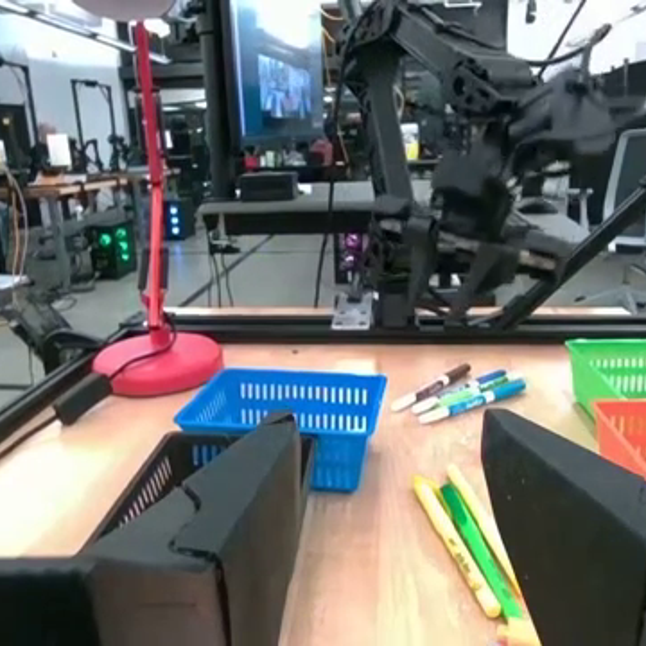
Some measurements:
[request] Suppose the picture is shown in a mirror. Does the green marker @ 454,503 then appear on the right?
[reply] No.
[request] If the camera panned right, would the green marker @ 454,503's distance from the centre of the view grow?
[reply] No.
